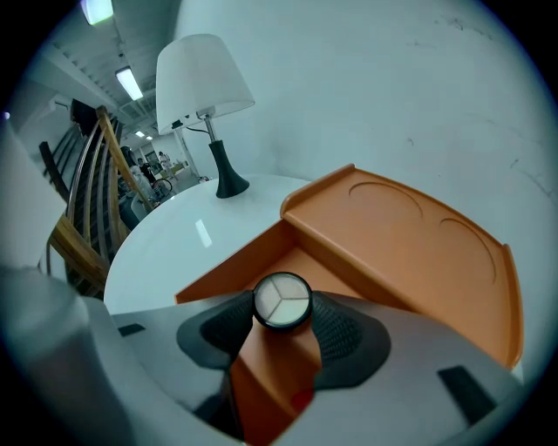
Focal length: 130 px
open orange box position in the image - [234, 261]
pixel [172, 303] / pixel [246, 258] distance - 5.5 inches.
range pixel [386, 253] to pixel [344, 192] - 3.1 inches.
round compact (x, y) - [282, 300]
